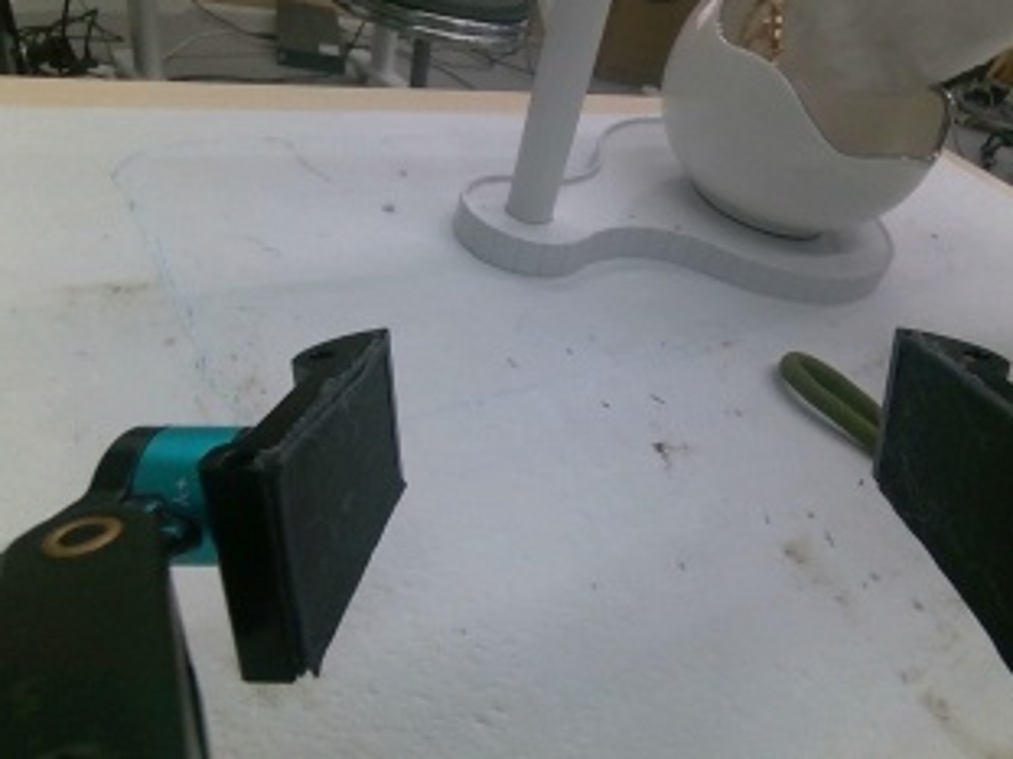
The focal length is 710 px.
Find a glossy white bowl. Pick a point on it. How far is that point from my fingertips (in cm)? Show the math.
Where the fingertips would meet: pixel (637, 415), depth ≈ 11.4 cm
Glossy white bowl: pixel (802, 167), depth ≈ 30.0 cm
Ahead = object depth - fingertip depth = 30.0 - 11.4 = 18.6 cm
Right of the fingertips ≈ 8.6 cm
Down from the fingertips ≈ -9.3 cm
Straight-line distance = √(ahead² + right² + down²) = √(18.6² + 8.6² + (-9.3)²) = 22.5 cm
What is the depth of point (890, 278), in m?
0.382
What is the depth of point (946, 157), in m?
0.612
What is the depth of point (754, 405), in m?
0.261
